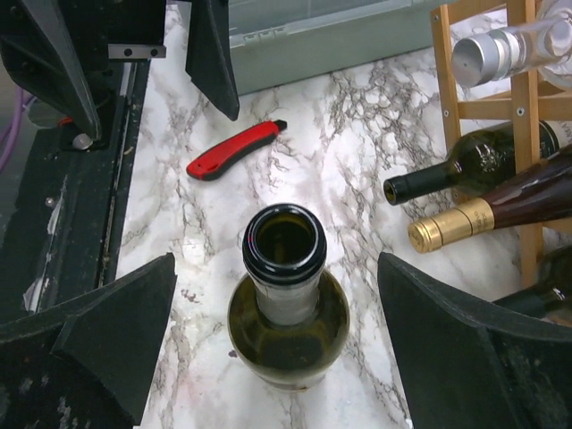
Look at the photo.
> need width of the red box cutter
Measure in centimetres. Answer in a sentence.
The estimated width of the red box cutter is 3.1 centimetres.
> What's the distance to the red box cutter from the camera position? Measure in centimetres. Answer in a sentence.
The red box cutter is at a depth of 47.1 centimetres.
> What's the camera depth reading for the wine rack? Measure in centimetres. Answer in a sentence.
The range from the camera to the wine rack is 30.3 centimetres.
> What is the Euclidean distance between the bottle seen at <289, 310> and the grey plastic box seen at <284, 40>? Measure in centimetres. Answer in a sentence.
Measured in 3D, the distance from the bottle seen at <289, 310> to the grey plastic box seen at <284, 40> is 42.8 centimetres.
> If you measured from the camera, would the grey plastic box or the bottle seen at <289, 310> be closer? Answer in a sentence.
Comparing the grey plastic box and the bottle seen at <289, 310>, the smaller distance from the camera belongs to the bottle.
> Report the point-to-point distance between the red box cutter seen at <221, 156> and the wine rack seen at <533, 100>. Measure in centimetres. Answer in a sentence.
Taking depth into account, the red box cutter seen at <221, 156> and the wine rack seen at <533, 100> are 34.8 centimetres apart.
